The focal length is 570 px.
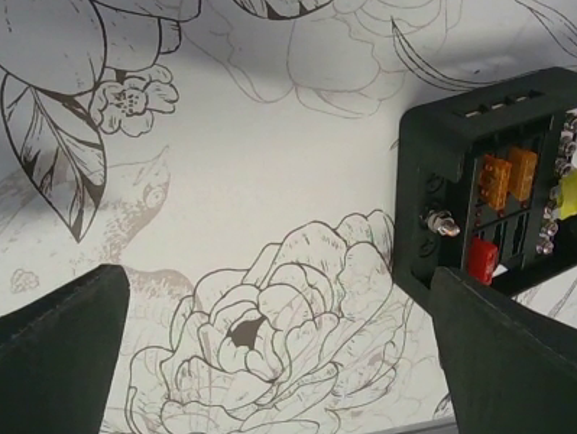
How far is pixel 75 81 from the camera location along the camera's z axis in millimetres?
148

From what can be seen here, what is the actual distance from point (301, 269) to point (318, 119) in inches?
2.42

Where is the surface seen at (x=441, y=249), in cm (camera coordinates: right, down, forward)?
(6.0, 1.3, 22.4)

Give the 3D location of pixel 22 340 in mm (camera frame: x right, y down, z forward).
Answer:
(-44, 20, 93)

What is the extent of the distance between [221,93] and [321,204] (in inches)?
2.41

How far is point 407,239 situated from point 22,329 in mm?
159

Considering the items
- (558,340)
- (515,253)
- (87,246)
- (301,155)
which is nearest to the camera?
(558,340)

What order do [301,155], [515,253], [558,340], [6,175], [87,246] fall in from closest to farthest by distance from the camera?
[558,340], [6,175], [87,246], [301,155], [515,253]

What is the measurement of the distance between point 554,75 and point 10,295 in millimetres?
213

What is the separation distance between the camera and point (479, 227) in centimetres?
21.9

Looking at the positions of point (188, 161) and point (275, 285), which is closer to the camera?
point (188, 161)

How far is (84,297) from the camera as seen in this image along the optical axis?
0.393 ft

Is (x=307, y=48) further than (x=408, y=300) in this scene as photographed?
No

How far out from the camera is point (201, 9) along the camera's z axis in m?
0.155

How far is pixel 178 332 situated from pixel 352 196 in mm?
82

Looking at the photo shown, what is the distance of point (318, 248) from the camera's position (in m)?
0.220

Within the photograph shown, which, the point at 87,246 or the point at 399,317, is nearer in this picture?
the point at 87,246

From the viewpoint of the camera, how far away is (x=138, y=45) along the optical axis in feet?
0.496

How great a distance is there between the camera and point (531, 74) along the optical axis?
22.7 cm

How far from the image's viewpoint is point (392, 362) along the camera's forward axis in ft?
0.925

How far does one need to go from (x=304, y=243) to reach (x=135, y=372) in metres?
0.078

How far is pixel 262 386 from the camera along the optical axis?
0.797 ft

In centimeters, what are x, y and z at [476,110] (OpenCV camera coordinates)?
(6.7, -3.8, 20.3)
